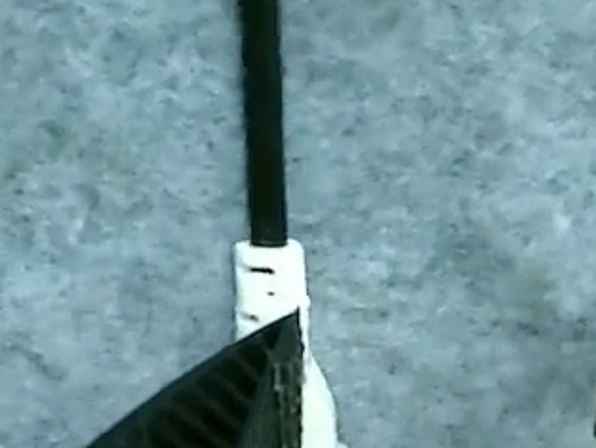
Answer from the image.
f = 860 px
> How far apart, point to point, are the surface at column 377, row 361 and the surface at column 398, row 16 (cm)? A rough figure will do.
5 cm
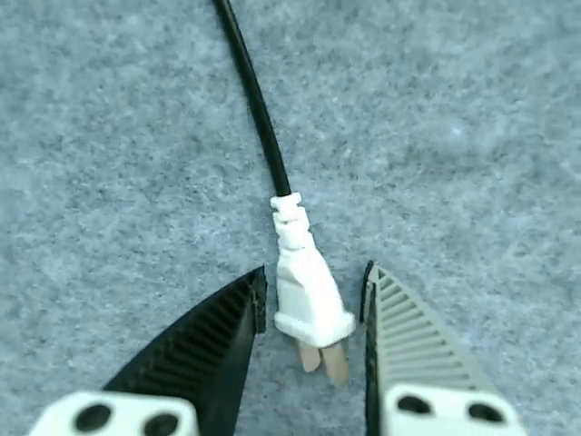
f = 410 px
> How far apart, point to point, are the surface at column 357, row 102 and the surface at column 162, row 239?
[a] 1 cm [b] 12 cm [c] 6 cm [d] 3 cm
c
